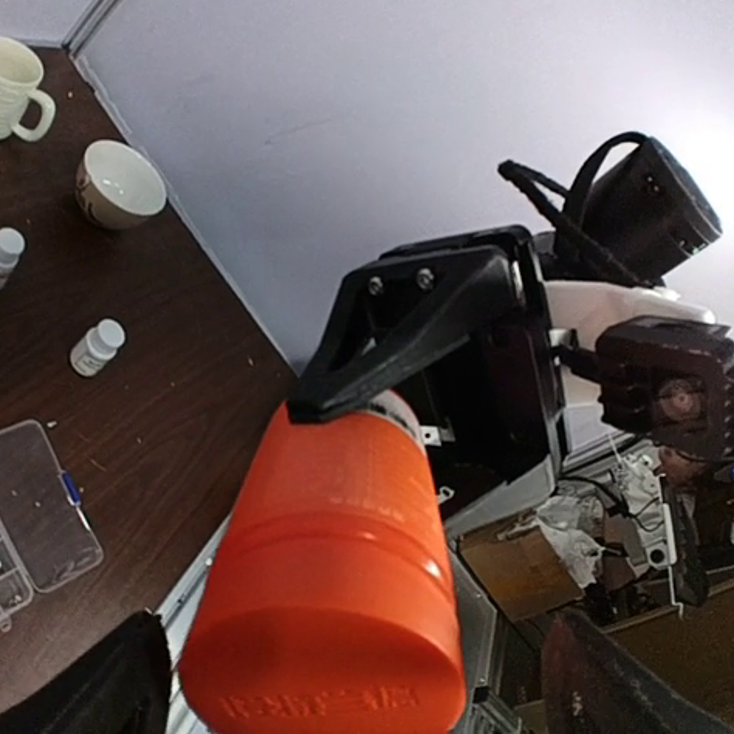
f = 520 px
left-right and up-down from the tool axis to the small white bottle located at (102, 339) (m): left by 0.227, down by 0.059
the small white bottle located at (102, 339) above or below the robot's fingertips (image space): above
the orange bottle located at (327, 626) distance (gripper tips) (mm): 27
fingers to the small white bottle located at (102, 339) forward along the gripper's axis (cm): 33.8
